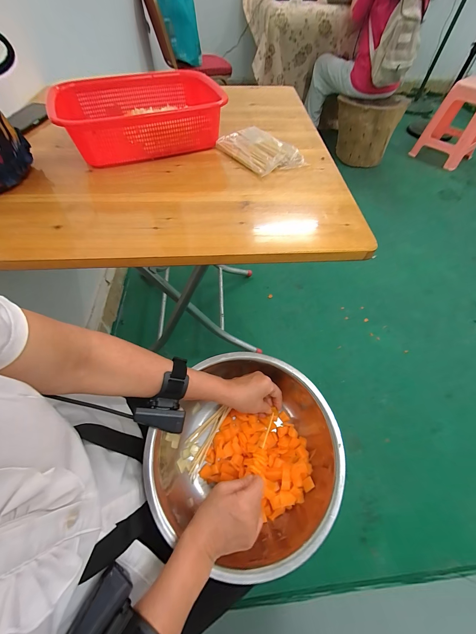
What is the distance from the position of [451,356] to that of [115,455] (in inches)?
52.91

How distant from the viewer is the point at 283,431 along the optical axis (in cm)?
44.7

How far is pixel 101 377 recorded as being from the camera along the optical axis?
0.307m

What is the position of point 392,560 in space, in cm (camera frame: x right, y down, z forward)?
(45.3, 71.4, 71.6)

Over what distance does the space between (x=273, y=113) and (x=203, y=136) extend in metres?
0.287

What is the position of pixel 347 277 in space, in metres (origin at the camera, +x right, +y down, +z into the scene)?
(0.585, -0.211, 1.310)

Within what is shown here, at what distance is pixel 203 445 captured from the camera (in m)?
0.439

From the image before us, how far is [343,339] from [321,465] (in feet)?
2.563

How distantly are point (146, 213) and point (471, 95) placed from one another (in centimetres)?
250.5

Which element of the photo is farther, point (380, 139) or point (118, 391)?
point (380, 139)

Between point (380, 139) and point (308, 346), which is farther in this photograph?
point (380, 139)

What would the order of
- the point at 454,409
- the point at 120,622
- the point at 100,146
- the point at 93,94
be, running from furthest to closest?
the point at 454,409 > the point at 93,94 > the point at 100,146 > the point at 120,622

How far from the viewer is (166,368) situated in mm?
343

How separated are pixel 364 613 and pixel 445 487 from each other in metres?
0.513

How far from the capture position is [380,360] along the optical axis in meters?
1.056

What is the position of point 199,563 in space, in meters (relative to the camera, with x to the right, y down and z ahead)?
(-0.043, 0.280, 0.277)

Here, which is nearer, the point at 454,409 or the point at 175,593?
the point at 175,593

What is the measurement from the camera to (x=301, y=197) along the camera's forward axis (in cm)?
44.1

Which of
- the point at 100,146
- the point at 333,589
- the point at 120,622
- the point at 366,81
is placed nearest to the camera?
the point at 120,622

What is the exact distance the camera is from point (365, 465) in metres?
0.861

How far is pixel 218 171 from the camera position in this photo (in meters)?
0.493

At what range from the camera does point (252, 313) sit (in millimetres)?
1183

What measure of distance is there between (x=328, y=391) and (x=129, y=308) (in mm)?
1009
